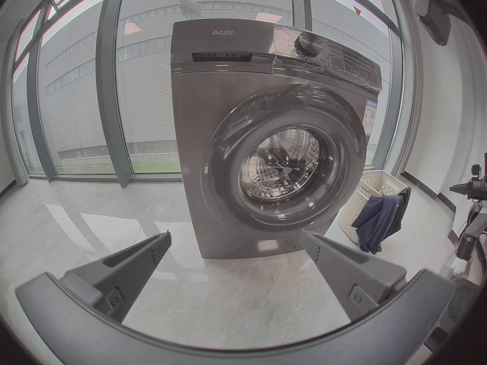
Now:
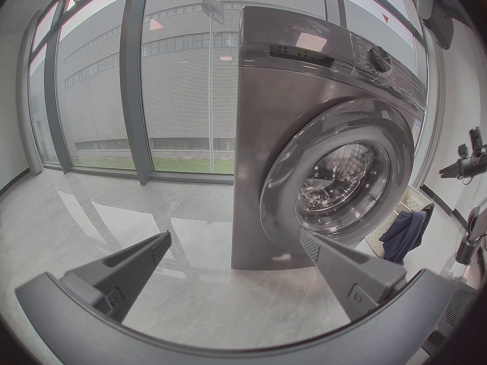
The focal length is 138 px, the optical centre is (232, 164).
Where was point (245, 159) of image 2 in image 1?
[186, 156]
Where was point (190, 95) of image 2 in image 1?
[162, 97]
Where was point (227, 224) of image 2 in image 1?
hidden
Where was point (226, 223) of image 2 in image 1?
hidden
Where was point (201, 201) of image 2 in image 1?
[177, 198]
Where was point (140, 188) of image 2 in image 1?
[121, 191]
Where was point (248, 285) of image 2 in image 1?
[219, 274]
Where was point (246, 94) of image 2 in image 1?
[179, 97]
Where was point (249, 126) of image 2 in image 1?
[185, 123]
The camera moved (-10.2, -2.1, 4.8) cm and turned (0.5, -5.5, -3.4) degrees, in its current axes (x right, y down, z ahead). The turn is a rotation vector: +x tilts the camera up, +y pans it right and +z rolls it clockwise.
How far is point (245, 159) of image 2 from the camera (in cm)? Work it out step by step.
Same point in image 1: (186, 156)
Lens distortion: small
Corrected for the turn = (186, 156) rotated by (-0.5, 5.5, 3.4) degrees = (201, 155)
Parallax in x = 201 - 245 = -44 px
Pixels from centre = 201 - 232 = -31 px
Depth = (focal length * move right - pixels from centre * move ahead) / parallax = (138 * (-10.2) - (-31) * 4.8) / (-44) = (-1407.6 - (-148.8)) / (-44) = -1258.8 / (-44) = 28.6 cm
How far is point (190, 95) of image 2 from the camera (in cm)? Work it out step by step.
Same point in image 1: (162, 97)
Lens distortion: too large to triangulate
Depth by eye ~ 90.1 cm
